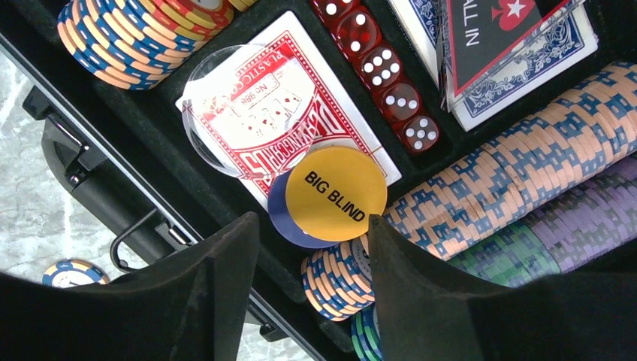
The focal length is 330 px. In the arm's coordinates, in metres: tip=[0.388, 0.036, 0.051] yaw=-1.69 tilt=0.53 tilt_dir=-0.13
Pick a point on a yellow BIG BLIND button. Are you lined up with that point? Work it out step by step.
Yellow BIG BLIND button: at (337, 188)
Spot straight below the gripper: (312, 213)
Gap right in the picture ≈ 0.013 m
Gap up in the picture ≈ 0.013 m
Picture right, in the arm's axes = (cos(yaw), sin(yaw)) = (cos(-1.69), sin(-1.69)) = (-0.119, -0.993)
Picture up, in the arm's axes = (-sin(yaw), cos(yaw)) = (0.993, -0.119)
Move = gap right × picture right + gap up × picture up = 0.013 × (-0.119, -0.993) + 0.013 × (0.993, -0.119) = (0.011, -0.014) m
Goal = tip + move = (0.388, 0.036) + (0.011, -0.014) = (0.399, 0.022) m
Length of the move = √(0.011² + (-0.014)²) = 0.018 m
Lined up (within 0.02 m)? 0.018 < 0.02, so yes
